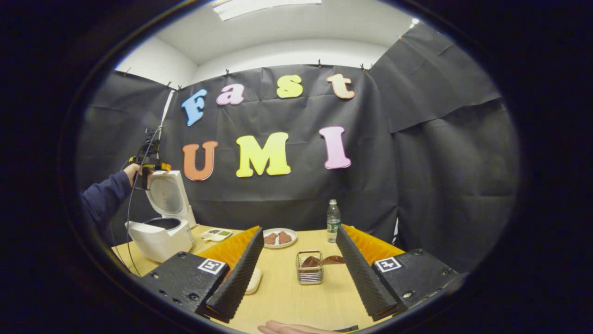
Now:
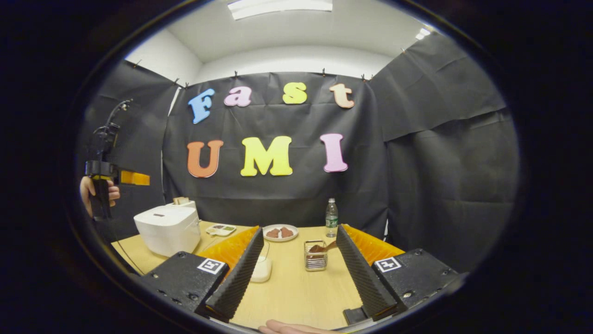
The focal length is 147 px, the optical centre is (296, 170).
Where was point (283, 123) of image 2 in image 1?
[279, 118]
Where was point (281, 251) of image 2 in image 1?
[276, 259]
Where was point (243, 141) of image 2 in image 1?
[238, 140]
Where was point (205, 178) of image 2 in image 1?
[202, 181]
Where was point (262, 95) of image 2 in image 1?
[256, 91]
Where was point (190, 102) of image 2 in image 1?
[183, 104]
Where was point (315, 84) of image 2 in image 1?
[311, 75]
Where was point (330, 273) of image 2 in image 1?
[325, 287]
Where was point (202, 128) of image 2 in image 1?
[196, 130]
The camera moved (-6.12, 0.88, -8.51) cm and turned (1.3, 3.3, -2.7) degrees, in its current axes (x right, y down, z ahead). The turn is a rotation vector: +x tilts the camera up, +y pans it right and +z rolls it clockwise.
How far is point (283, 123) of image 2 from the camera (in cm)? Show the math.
Match in image 1: (279, 118)
Lens distortion: too large to triangulate
Depth by eye ≈ 104.8 cm
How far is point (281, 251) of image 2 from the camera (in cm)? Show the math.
Match in image 1: (276, 259)
Lens distortion: too large to triangulate
Depth by eye ≈ 54.4 cm
